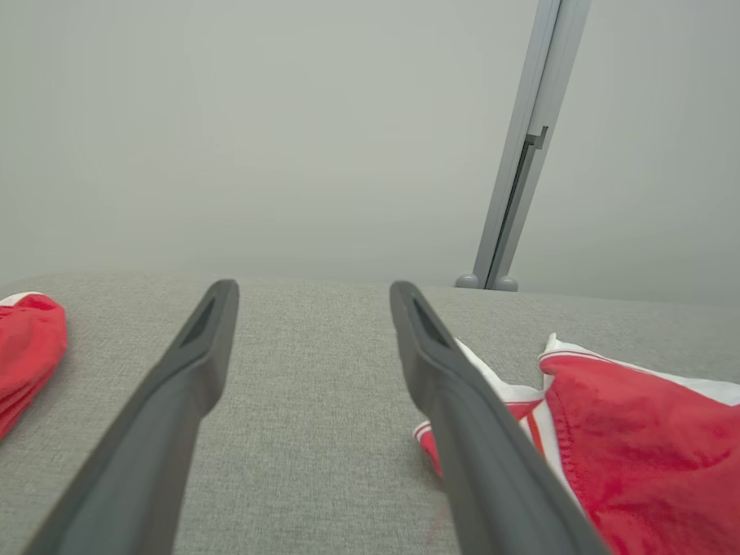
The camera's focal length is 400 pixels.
camera to pixel (x=361, y=499) distance pls
Tell me briefly.
20.5 cm.

Of pixel (x=187, y=240) and pixel (x=110, y=342), which sits deeper in the scene? Tell me briefly.
I'd go with pixel (x=187, y=240).

Pixel (x=579, y=381) and pixel (x=141, y=341): which one is nearer to the camera? Tell me briefly.
That would be pixel (x=579, y=381).

what is distance of pixel (x=334, y=76) to the camera
Tell me briefly.
I'd say 58.0 cm.

